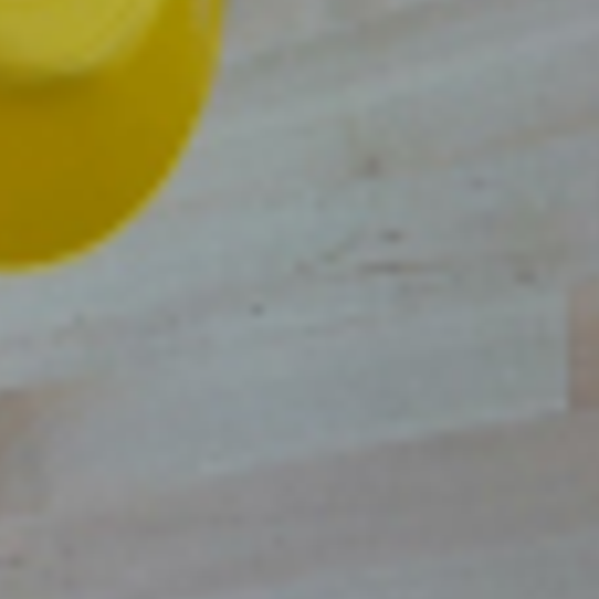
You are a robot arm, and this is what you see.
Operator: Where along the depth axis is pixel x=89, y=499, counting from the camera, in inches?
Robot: Approximately 15.7 inches.
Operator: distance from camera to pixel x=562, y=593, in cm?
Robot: Somewhere near 41.9 centimetres.
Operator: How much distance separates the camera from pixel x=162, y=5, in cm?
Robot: Around 32.4 centimetres.
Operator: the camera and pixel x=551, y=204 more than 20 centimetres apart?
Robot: yep
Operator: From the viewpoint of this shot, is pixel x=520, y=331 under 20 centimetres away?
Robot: nope
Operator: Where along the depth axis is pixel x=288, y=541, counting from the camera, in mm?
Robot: It's roughly 409 millimetres from the lens.
